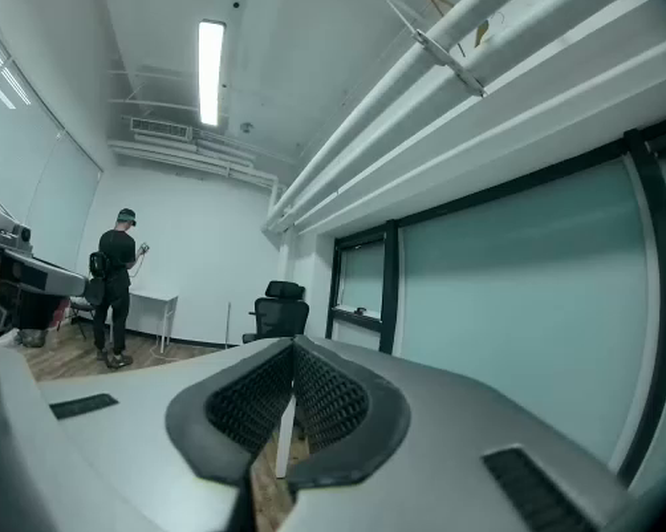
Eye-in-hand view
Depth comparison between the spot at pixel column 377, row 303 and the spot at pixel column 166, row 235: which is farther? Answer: The spot at pixel column 166, row 235
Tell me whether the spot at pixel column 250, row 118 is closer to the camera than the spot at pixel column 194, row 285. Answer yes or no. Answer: Yes
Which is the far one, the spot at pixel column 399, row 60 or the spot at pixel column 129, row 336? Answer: The spot at pixel column 129, row 336
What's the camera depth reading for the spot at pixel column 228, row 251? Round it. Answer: 2.9 m
